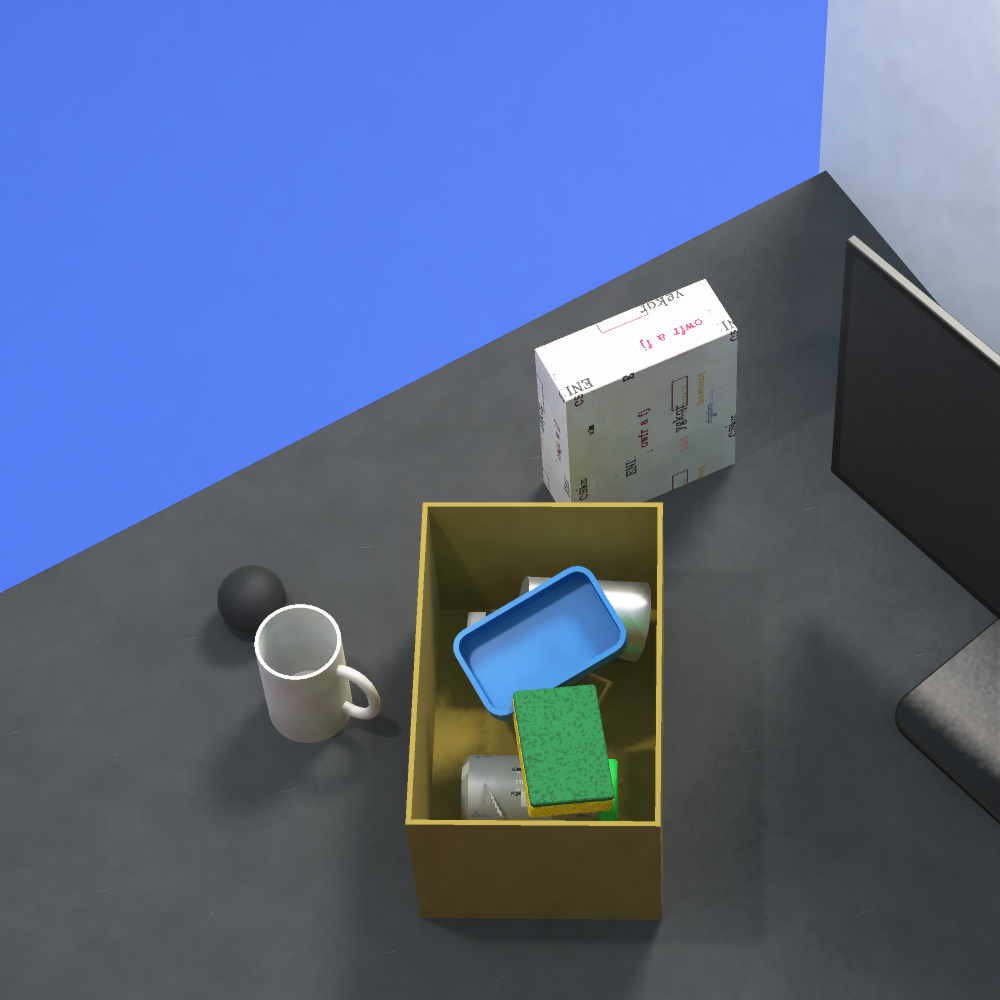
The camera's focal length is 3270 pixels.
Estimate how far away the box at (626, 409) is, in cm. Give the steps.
Actual size ≈ 18.9 cm
Edges: (541, 445), (736, 364)
Size in pixels = √((736 - 541)² + (445 - 364)²) = 211 px
Depth = focal length × actual size / size in pixels = 3270 × 18.9 / 211 = 292.9 cm
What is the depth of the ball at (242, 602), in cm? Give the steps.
Actual size ≈ 5.9 cm
Edges: (224, 619), (274, 574)
Size in pixels = √((274 - 224)² + (619 - 574)²) = 67 px
Depth = focal length × actual size / size in pixels = 3270 × 5.9 / 67 = 288.0 cm
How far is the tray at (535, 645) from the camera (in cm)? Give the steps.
Actual size ≈ 13.2 cm
Edges: (472, 683), (609, 602)
Size in pixels = √((609 - 472)² + (683 - 602)²) = 159 px
Depth = focal length × actual size / size in pixels = 3270 × 13.2 / 159 = 271.5 cm
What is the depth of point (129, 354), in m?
3.984
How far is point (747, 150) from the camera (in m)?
4.107
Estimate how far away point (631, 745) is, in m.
2.785
